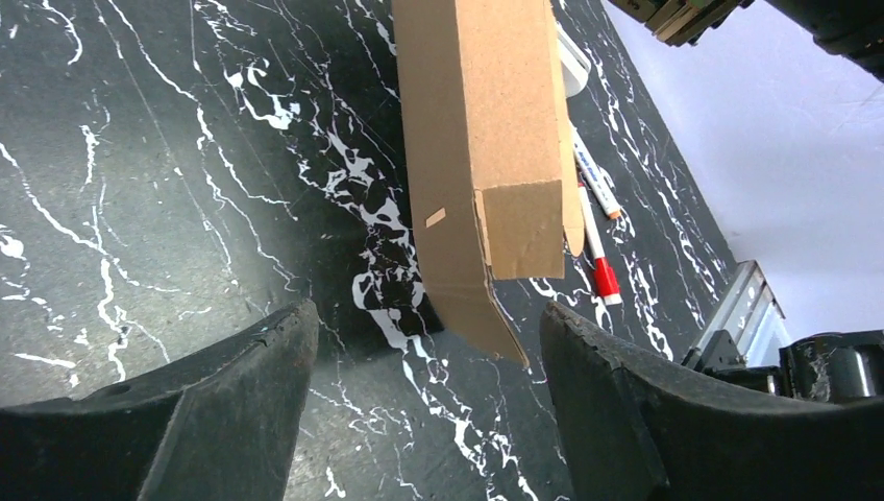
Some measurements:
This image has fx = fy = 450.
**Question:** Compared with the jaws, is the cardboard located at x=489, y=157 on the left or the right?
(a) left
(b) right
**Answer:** b

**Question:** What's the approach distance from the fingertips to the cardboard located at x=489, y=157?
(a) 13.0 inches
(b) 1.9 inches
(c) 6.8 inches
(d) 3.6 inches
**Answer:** b

